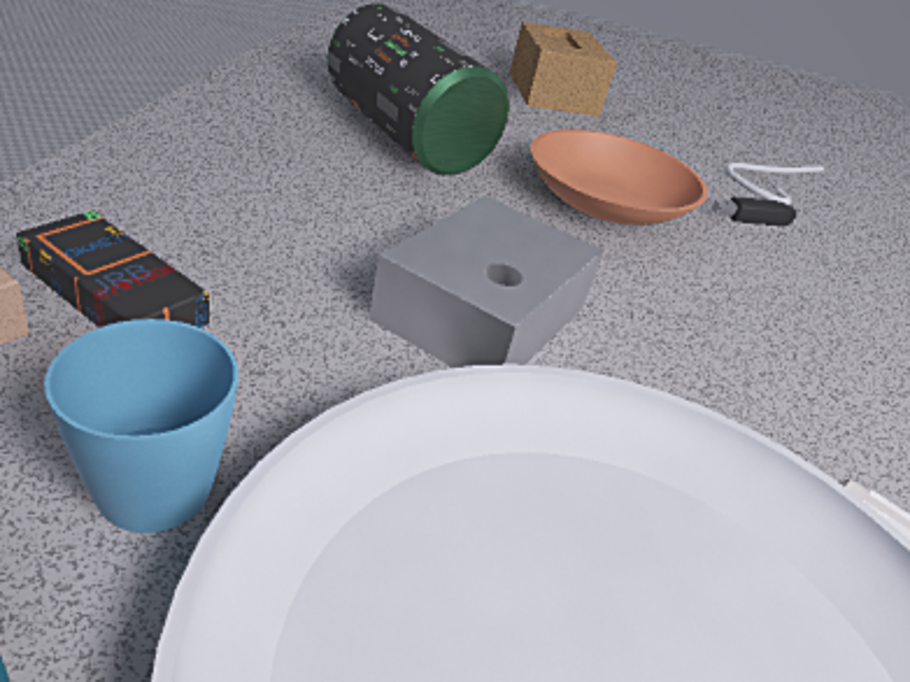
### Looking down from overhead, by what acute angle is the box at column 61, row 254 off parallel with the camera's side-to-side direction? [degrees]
About 37 deg.

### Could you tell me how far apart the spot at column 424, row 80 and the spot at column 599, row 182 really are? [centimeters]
About 13.3 centimetres.

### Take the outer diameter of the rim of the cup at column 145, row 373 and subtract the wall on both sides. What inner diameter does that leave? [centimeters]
About 4.6 centimetres.

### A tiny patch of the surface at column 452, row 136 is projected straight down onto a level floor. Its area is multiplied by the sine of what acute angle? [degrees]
About 0 deg.

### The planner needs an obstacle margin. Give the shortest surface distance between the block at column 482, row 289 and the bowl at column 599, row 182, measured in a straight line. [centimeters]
About 6.7 centimetres.

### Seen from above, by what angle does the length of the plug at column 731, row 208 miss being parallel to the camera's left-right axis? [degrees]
About 9 deg.

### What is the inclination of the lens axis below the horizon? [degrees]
About 37 deg.

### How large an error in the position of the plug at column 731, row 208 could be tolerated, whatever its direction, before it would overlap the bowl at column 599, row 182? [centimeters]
About 2.3 centimetres.

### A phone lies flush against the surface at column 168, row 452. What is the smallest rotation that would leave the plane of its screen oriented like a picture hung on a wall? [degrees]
About 6 deg.

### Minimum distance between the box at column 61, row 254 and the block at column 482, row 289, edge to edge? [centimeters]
About 6.5 centimetres.

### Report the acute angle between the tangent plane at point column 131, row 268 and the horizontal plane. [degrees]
About 0 deg.

